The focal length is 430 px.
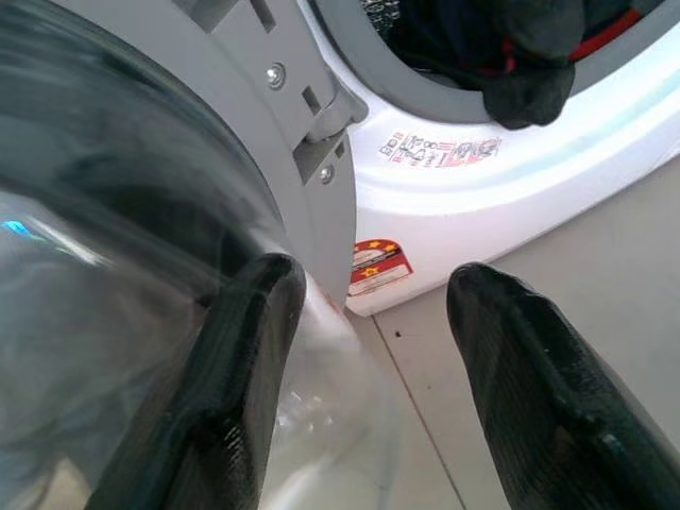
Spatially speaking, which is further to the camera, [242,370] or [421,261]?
[421,261]

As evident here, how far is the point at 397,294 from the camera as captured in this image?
0.480 metres

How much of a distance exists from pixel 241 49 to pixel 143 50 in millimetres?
39

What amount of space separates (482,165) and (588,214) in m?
0.290

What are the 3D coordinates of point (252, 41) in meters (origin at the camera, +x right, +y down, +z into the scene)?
(-0.038, -0.085, 0.176)

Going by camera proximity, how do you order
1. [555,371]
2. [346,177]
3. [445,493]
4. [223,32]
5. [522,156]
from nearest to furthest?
[555,371], [223,32], [346,177], [522,156], [445,493]

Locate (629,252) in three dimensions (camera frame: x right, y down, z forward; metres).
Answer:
(0.343, 0.004, 0.518)

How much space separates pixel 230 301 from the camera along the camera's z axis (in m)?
0.073

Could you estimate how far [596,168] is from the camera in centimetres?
40.1

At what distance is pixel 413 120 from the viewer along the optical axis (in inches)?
11.17

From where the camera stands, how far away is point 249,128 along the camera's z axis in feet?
0.631

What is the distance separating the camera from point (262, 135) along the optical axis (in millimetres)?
200

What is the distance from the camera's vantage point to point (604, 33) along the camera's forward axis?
313mm

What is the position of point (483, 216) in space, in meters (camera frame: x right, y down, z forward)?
(0.125, -0.030, 0.389)

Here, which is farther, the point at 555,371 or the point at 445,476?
the point at 445,476

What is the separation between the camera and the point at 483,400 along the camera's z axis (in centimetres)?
8.5

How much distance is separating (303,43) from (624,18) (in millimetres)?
259

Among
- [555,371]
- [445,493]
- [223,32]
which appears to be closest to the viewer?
[555,371]

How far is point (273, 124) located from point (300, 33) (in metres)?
0.042

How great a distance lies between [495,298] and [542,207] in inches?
15.08

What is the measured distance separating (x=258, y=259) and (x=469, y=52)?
0.882ft

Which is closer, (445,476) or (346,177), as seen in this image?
(346,177)

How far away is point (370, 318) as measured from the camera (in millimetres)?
586
